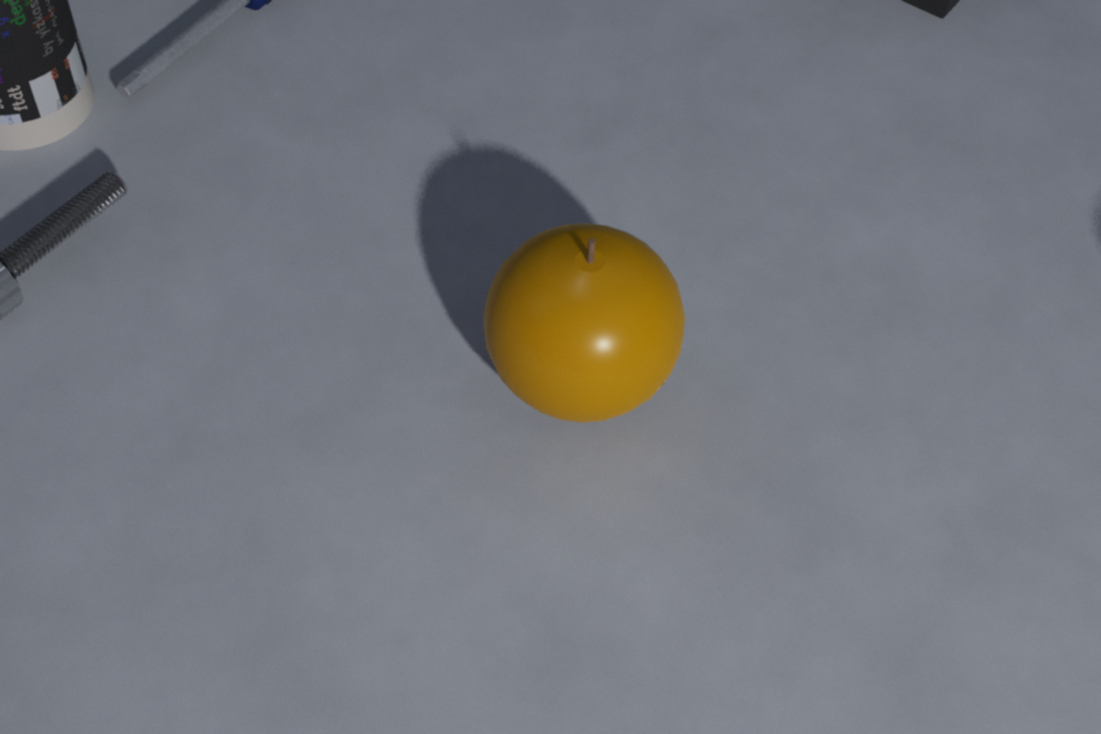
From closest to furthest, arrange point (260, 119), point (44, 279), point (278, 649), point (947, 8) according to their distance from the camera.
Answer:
point (278, 649) → point (44, 279) → point (260, 119) → point (947, 8)

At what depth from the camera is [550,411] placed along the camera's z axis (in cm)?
48.6

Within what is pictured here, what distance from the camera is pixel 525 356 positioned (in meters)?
0.470

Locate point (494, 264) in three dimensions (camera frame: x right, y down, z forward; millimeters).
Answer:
(-23, -42, 558)

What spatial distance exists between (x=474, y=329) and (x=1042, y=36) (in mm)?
331

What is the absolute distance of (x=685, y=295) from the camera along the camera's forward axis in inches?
21.74

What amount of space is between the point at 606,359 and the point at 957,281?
0.596 ft

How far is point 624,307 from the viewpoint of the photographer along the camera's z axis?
0.465 meters

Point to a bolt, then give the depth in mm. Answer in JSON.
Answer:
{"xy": [54, 235], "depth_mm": 535}

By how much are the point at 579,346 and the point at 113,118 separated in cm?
26.6

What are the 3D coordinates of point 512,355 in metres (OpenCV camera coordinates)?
(-0.013, -0.004, 0.475)

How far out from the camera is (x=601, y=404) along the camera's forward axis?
47.7cm

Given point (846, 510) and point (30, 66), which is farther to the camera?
point (30, 66)

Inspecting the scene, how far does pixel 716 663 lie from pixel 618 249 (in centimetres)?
14.5

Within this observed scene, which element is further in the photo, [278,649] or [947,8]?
[947,8]

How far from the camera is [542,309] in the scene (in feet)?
1.525

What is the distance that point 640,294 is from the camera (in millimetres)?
469

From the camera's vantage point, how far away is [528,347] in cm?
46.9
